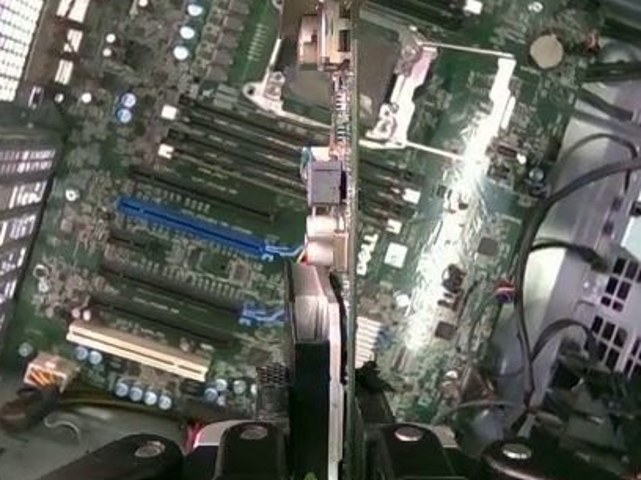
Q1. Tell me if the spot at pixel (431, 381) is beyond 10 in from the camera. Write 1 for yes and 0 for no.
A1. 1

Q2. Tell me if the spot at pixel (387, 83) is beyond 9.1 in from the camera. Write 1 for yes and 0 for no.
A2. 1

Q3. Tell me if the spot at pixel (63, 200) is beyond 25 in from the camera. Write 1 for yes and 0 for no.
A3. 0

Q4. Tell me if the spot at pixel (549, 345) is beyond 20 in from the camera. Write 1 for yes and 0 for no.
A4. 0

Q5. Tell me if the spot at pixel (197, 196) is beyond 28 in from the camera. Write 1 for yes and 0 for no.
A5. 0

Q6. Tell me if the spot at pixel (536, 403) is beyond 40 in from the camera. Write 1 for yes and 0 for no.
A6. 0

